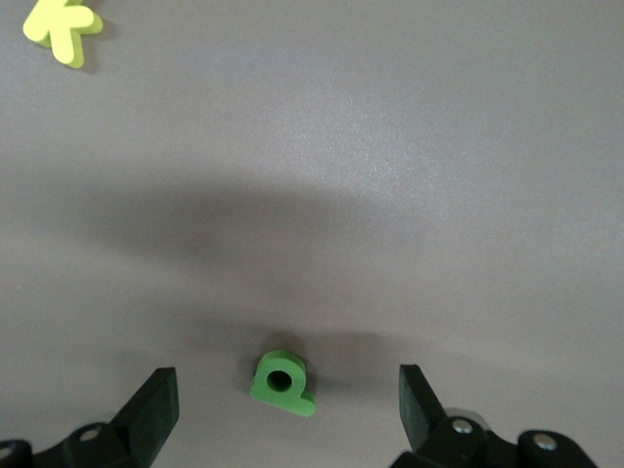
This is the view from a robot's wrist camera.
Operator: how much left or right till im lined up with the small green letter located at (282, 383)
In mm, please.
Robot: left: 4
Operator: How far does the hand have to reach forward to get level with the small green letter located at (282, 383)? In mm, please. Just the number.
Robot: 14
